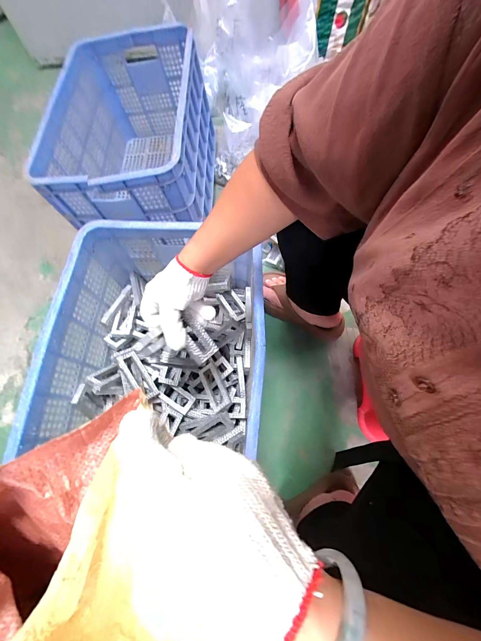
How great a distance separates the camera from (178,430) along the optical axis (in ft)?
1.985

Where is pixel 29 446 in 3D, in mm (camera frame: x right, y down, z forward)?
(-320, 192, 416)

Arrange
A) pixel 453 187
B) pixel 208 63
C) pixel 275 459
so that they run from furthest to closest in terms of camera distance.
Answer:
pixel 208 63 > pixel 275 459 > pixel 453 187

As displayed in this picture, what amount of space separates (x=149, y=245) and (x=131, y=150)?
0.581 meters

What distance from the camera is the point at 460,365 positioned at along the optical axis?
0.500ft

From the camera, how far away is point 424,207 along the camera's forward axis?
170mm

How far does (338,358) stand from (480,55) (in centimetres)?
64.3

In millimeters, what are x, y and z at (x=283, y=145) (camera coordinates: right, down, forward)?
(40, -161, 253)

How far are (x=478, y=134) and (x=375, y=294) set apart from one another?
0.327ft

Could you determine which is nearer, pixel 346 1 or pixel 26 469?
pixel 26 469

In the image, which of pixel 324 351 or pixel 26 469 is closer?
pixel 26 469

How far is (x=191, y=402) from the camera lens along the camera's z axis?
0.607 metres

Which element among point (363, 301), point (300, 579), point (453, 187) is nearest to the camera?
point (300, 579)

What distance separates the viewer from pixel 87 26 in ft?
3.511

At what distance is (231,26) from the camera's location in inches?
35.70

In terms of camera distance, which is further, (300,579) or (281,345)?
(281,345)

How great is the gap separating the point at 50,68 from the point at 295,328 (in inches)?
53.54

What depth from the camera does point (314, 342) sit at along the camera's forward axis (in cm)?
72.8

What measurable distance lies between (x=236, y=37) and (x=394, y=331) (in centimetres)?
124.2

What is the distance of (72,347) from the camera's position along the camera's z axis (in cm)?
51.8

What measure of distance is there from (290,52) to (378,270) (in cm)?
99.8

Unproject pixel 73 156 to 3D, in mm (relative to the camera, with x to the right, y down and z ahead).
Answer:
(-430, -422, 706)

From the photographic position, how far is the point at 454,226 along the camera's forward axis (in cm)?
14.0
